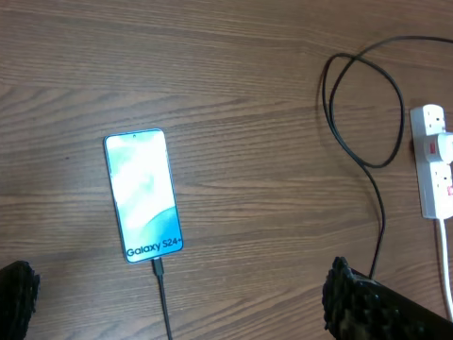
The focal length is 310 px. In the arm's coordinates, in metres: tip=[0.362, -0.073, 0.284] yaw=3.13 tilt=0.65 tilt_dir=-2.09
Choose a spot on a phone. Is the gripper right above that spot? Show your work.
Phone: pixel (137, 149)
Where the gripper would land: (98, 220)
Offset right in the picture ~ 0.042 m
Offset up in the picture ~ 0.087 m
Picture right, in the arm's axes = (cos(yaw), sin(yaw)) = (cos(3.13), sin(3.13)) = (-1.000, 0.012)
Picture up, in the arm's axes = (-sin(yaw), cos(yaw)) = (-0.012, -1.000)
Move = offset right * picture right + offset up * picture up = 0.042 * (-1.000, 0.012) + 0.087 * (-0.012, -1.000) = (-0.043, -0.086) m
New position = tip + move = (0.362, -0.073) + (-0.043, -0.086) = (0.319, -0.159) m
Distance to move = sqrt((-0.043)**2 + (-0.086)**2) = 0.096 m
Lined up (within 0.02 m)? 0.096 >= 0.02, so no
